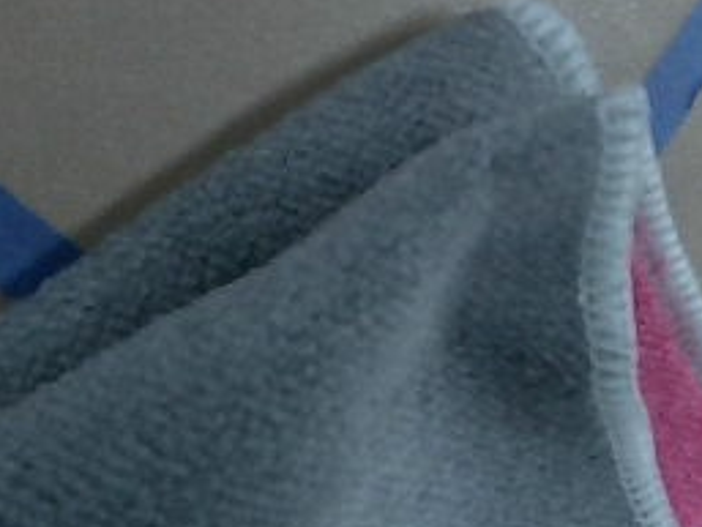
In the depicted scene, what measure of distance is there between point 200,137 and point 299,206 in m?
0.02

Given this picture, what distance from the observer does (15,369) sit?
16.3cm

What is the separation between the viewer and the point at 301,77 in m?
0.18

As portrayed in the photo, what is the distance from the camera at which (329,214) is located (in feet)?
0.57

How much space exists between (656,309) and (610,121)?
36 mm

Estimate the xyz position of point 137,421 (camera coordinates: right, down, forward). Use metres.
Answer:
(-0.025, 0.019, 0.157)

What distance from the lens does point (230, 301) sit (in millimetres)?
163

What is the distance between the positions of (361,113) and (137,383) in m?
0.05

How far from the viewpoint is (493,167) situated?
0.17 metres

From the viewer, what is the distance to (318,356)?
0.540 feet

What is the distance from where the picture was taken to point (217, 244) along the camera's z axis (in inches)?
6.68

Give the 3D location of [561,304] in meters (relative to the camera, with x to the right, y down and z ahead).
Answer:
(0.030, 0.006, 0.179)

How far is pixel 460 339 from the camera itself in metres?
0.18

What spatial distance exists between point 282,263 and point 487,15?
0.05 meters

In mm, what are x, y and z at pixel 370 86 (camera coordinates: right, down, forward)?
(3, -25, 176)

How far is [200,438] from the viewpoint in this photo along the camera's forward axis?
0.16 m

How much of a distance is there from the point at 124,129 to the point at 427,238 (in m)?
0.04

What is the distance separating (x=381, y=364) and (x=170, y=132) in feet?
0.14
